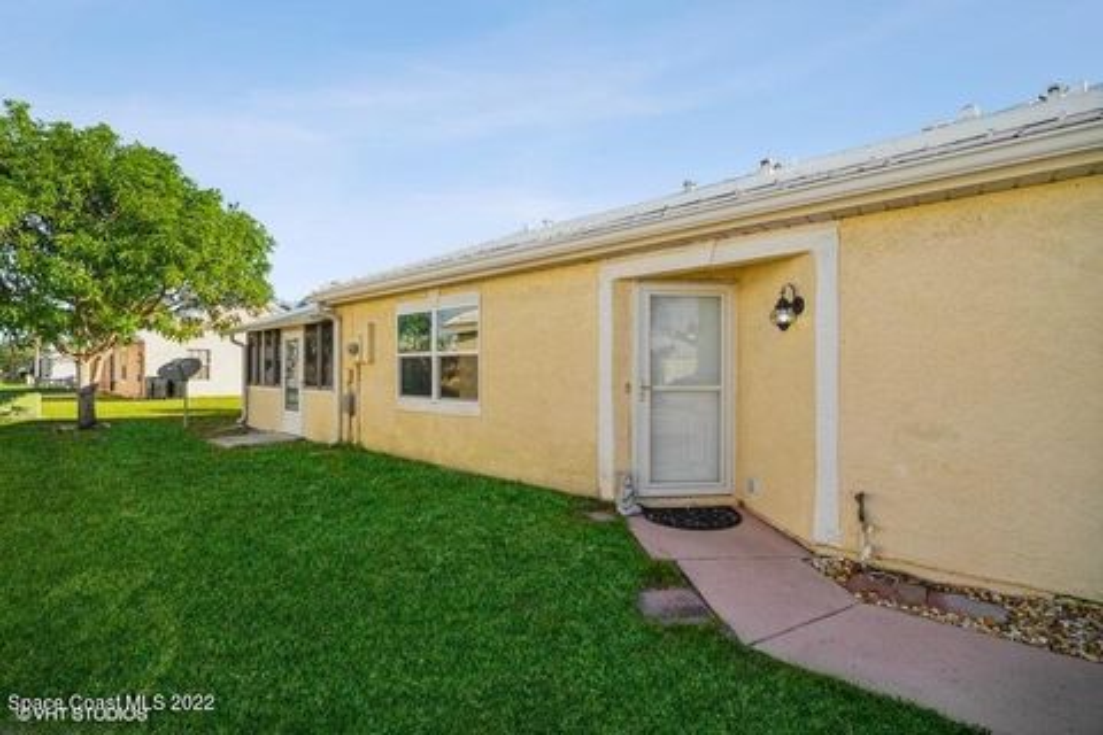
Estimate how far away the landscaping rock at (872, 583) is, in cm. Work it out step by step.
Edge pixels: (845, 583), (893, 585)
Actual size ≈ 32.9 cm
Apparent size = √((893 − 845)² + (585 − 583)²) = 48 px
Focal length ≈ 610 px
Distance = focal length × actual size / apparent size = 610 × 32.9 / 48 = 418.1 cm
